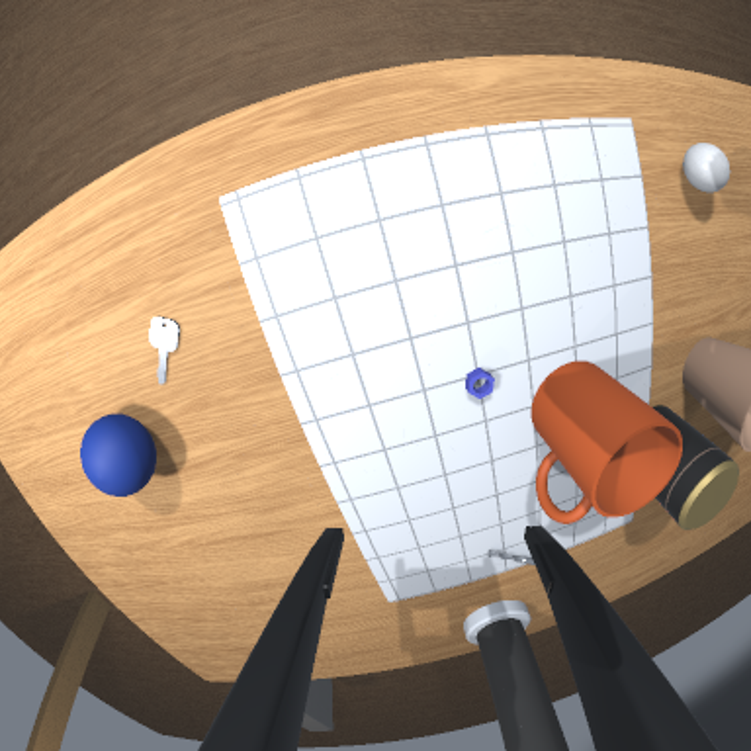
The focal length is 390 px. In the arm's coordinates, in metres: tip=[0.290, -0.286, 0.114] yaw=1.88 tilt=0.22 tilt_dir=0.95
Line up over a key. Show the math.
Key: pixel (163, 341)
Going straight down, the gripper lands at: (391, 360)
Gap right in the image ≈ -0.170 m
Gap up in the image ≈ 0.026 m
Image right, in the arm's axes = (cos(yaw), sin(yaw)) = (cos(1.88), sin(1.88)) = (-0.304, 0.953)
Image up, in the arm's axes = (-sin(yaw), cos(yaw)) = (-0.953, -0.304)
Move = gap right · image right + gap up · image up = -0.170 · (-0.304, 0.953) + 0.026 · (-0.953, -0.304) = (0.027, -0.170) m
New position = tip + move = (0.290, -0.286) + (0.027, -0.170) = (0.317, -0.456) m
Length of the move = √(0.027² + (-0.170)²) = 0.172 m
Lined up before moving (within 0.02 m)? 0.172 ≥ 0.02, so no
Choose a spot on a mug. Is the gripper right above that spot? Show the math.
Mug: pixel (593, 435)
Going straight down, the gripper lands at: (391, 360)
Gap right in the image ≈ 0.121 m
Gap up in the image ≈ -0.024 m
Image right, in the arm's axes = (cos(yaw), sin(yaw)) = (cos(1.88), sin(1.88)) = (-0.304, 0.953)
Image up, in the arm's axes = (-sin(yaw), cos(yaw)) = (-0.953, -0.304)
Move = gap right · image right + gap up · image up = 0.121 · (-0.304, 0.953) + (-0.024) · (-0.953, -0.304) = (-0.014, 0.123) m
New position = tip + move = (0.290, -0.286) + (-0.014, 0.123) = (0.276, -0.163) m
Length of the move = √((-0.014)² + 0.123²) = 0.124 m
Lined up (within 0.02 m)? 0.124 ≥ 0.02, so no
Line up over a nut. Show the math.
Nut: pixel (484, 388)
Going straight down, the gripper lands at: (391, 360)
Gap right in the image ≈ 0.070 m
Gap up in the image ≈ -0.024 m
Image right, in the arm's axes = (cos(yaw), sin(yaw)) = (cos(1.88), sin(1.88)) = (-0.304, 0.953)
Image up, in the arm's axes = (-sin(yaw), cos(yaw)) = (-0.953, -0.304)
Move = gap right · image right + gap up · image up = 0.070 · (-0.304, 0.953) + (-0.024) · (-0.953, -0.304) = (0.002, 0.074) m
New position = tip + move = (0.290, -0.286) + (0.002, 0.074) = (0.292, -0.212) m
Length of the move = √(0.002² + 0.074²) = 0.074 m
Lined up before moving (within 0.02 m)? 0.074 ≥ 0.02, so no
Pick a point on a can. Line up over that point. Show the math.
Can: pixel (697, 478)
Going straight down, the gripper lands at: (391, 360)
Gap right in the image ≈ 0.231 m
Gap up in the image ≈ -0.069 m
Image right, in the arm's axes = (cos(yaw), sin(yaw)) = (cos(1.88), sin(1.88)) = (-0.304, 0.953)
Image up, in the arm's axes = (-sin(yaw), cos(yaw)) = (-0.953, -0.304)
Move = gap right · image right + gap up · image up = 0.231 · (-0.304, 0.953) + (-0.069) · (-0.953, -0.304) = (-0.004, 0.241) m
New position = tip + move = (0.290, -0.286) + (-0.004, 0.241) = (0.286, -0.045) m
Length of the move = √((-0.004)² + 0.241²) = 0.241 m
Lined up before moving (within 0.02 m)? 0.241 ≥ 0.02, so no
